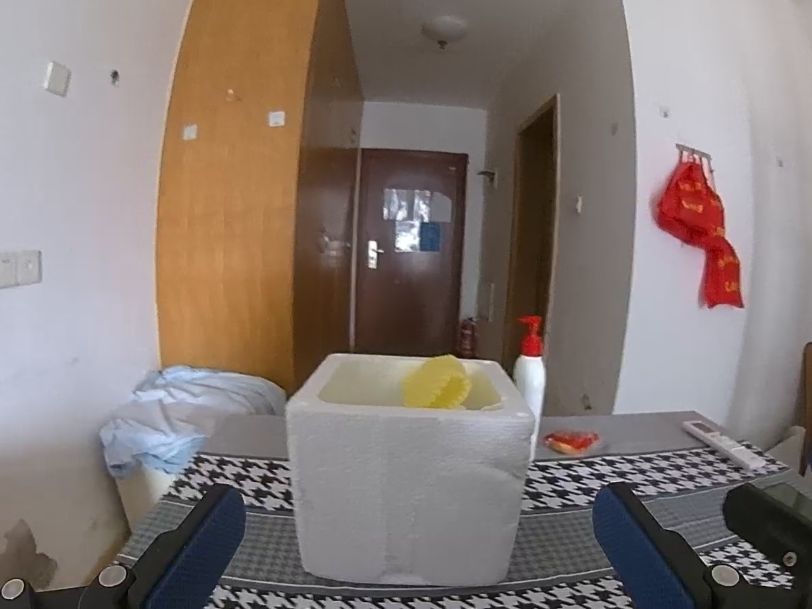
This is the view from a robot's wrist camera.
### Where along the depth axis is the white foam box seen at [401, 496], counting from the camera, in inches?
~11.7 in

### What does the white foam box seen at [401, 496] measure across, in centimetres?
~17.4 cm

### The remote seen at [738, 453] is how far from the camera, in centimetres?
~52.5 cm

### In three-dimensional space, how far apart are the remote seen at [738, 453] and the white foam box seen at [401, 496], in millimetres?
~583 mm

